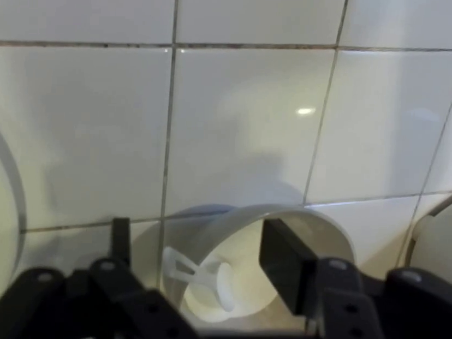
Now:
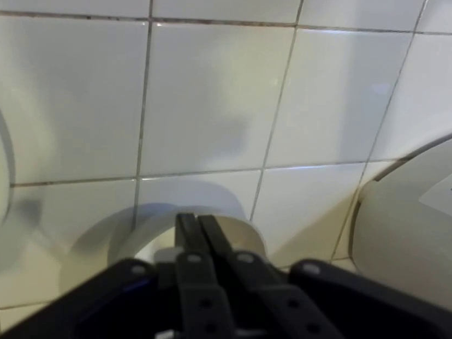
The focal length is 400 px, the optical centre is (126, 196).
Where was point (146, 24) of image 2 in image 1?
[169, 50]
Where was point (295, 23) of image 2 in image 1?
[336, 44]
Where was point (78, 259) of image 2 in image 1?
hidden
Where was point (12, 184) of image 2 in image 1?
[23, 230]
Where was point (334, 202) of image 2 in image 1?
[384, 241]
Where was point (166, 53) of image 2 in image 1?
[192, 81]
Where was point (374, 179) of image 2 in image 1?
[429, 214]
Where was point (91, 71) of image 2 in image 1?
[109, 103]
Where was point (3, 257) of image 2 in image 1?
hidden
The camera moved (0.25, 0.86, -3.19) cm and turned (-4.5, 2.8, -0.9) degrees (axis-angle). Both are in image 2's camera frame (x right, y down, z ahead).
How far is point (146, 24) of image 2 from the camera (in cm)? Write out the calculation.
Same point in image 1: (169, 50)
Lens distortion: small
Without the rotation = (169, 50) rotated by (4.5, -2.8, 0.9) degrees = (153, 15)
Disparity in y = 15 - 24 = -9 px, too small to triangulate
Depth ≈ 25.8 cm
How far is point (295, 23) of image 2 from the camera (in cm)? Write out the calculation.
Same point in image 1: (336, 44)
Lens distortion: small
Without the rotation = (336, 44) rotated by (4.5, -2.8, 0.9) degrees = (321, 14)
Disparity in x = 321 - 295 = 26 px
Pixels from centre = 321 - 126 = 195 px
Depth = (focal length * move right - pixels from centre * move ahead) / disparity = (400 * 0.25 - 195 * (-3.19)) / 26 = (100 - (-622.05)) / 26 = 722.05 / 26 = 27.8 cm
